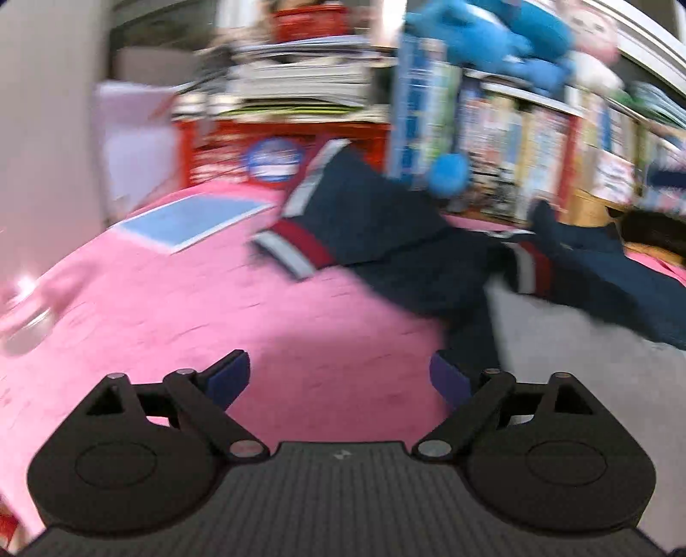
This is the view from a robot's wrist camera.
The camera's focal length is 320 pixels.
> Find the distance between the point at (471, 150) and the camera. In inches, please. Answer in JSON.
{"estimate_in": 18.9}
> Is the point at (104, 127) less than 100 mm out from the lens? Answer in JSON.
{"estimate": false}
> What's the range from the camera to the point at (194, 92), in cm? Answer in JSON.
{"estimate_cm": 43.2}
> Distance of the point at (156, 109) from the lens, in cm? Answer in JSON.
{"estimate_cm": 40.2}
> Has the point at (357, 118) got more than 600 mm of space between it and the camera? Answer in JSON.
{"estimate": false}
